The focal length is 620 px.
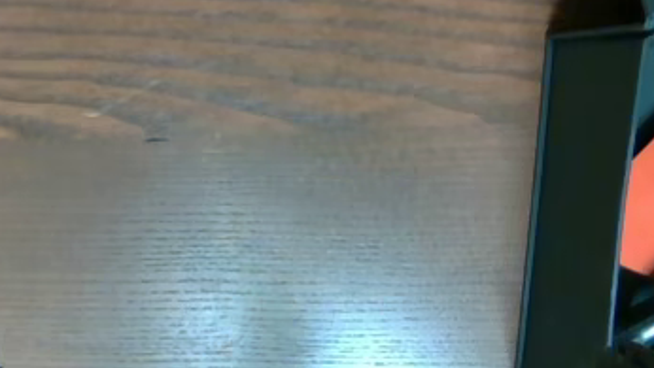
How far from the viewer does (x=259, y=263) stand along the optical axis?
0.991ft

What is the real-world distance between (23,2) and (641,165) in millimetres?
294

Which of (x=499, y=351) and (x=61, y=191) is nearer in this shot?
(x=61, y=191)

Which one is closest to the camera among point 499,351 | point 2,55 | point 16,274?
point 2,55

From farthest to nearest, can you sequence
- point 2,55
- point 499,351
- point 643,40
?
point 499,351 → point 2,55 → point 643,40

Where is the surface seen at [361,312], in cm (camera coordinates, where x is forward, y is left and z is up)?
(31.0, -1.7, -6.4)

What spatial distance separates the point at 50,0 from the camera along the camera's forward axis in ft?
0.888

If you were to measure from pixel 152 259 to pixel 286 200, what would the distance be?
7.2 cm

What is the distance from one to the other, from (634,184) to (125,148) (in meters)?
0.238

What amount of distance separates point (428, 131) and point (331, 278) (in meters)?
0.086

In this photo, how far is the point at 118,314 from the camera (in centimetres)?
30.2

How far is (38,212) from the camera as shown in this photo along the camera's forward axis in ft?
0.950

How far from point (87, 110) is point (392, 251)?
16.1 cm

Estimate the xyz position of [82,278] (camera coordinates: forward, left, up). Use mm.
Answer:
(298, 120, -46)

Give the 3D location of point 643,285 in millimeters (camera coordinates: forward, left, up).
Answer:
(305, -152, -49)

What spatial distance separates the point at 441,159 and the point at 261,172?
0.086 metres

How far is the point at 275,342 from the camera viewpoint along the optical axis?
1.019 feet

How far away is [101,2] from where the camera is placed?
0.272 m

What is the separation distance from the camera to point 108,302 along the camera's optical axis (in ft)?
0.987

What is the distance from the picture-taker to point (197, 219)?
296 mm

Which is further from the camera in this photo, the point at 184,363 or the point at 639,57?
the point at 184,363

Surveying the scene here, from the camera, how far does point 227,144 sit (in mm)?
289

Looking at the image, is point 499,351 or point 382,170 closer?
point 382,170
